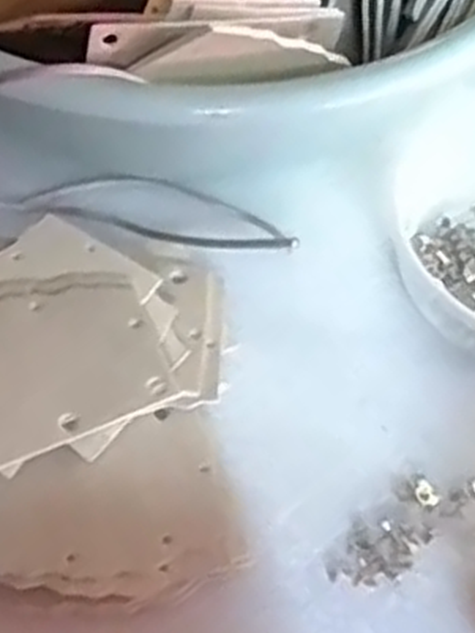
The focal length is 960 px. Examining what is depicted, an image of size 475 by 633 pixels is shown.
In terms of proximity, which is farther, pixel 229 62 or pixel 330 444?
pixel 330 444

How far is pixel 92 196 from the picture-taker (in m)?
0.379

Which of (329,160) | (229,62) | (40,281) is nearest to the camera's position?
(229,62)

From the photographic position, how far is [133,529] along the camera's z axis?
1.000ft

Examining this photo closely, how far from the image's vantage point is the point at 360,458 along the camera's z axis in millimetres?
337

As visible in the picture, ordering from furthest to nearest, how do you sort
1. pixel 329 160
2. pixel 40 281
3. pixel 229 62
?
pixel 329 160 > pixel 40 281 > pixel 229 62

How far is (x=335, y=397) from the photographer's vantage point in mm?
350

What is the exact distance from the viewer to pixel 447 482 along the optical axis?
1.100 ft

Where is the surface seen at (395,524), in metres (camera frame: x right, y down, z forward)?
(0.050, 0.067, 0.324)

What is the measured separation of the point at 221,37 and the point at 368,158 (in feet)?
0.379

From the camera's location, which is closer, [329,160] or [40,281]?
[40,281]

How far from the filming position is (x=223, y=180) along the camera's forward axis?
0.382 metres

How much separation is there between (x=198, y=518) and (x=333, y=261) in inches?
4.67

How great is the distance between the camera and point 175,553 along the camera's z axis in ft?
1.002

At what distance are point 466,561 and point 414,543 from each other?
0.67 inches

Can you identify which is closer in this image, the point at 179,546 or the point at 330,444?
the point at 179,546

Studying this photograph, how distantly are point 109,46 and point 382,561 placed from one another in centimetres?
18.4

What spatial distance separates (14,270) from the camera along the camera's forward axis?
335mm

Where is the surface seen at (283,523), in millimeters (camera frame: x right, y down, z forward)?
(14, 66, 319)

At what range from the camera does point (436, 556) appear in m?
0.321

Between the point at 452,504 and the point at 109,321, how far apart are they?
5.06 inches

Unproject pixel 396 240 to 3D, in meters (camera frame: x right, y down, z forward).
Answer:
(0.061, -0.030, 0.374)

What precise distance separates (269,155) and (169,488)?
143 mm
